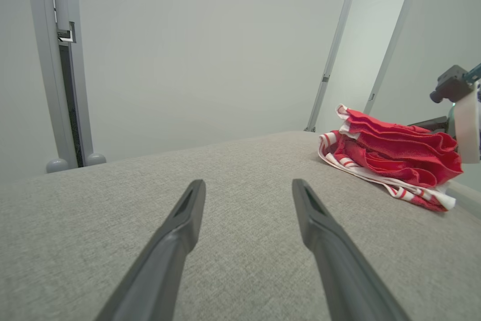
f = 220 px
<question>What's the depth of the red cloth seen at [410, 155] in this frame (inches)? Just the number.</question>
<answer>10.2</answer>
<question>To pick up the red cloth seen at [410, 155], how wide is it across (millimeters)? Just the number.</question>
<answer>66</answer>
